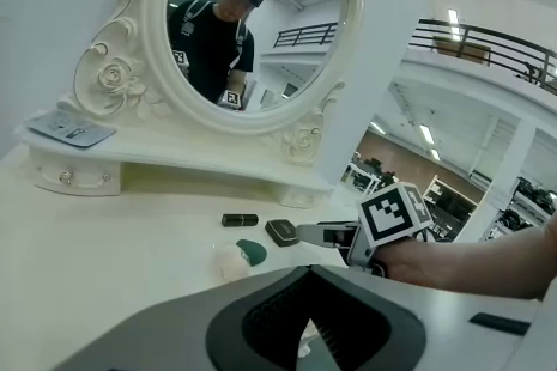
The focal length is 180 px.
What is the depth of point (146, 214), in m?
0.252
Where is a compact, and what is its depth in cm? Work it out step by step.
Position in the image: (282, 233)
Edge pixels: (270, 220), (293, 243)
Size in pixels = sqrt((293 - 270)^2 + (243 - 220)^2) = 33 px
Actual size: about 7.1 cm
Depth = focal length * actual size / size in pixels = 180 * 7.1 / 33 = 38.7 cm
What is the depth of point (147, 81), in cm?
26.5
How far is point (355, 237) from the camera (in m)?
0.234
